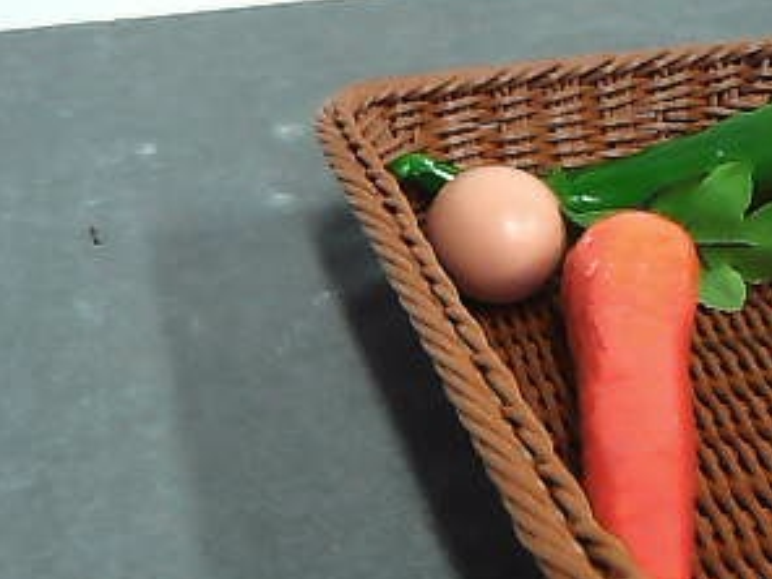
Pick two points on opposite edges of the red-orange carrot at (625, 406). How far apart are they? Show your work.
Physical size: about 2.8 cm
Opposite edges: (580, 406), (692, 406)
Size in pixels = 692 - 580 = 112 px
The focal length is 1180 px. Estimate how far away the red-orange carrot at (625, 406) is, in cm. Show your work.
Distance from the camera = focal length * physical size / size in pixels = 1180 * 2.8 / 112 = 29.5 cm
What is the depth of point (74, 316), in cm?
42.2
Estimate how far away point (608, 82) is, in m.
0.44
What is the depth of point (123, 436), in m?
0.36
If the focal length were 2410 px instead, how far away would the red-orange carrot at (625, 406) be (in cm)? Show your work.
Distance from the camera = focal length * physical size / size in pixels = 2410 * 2.8 / 112 = 60.2 cm
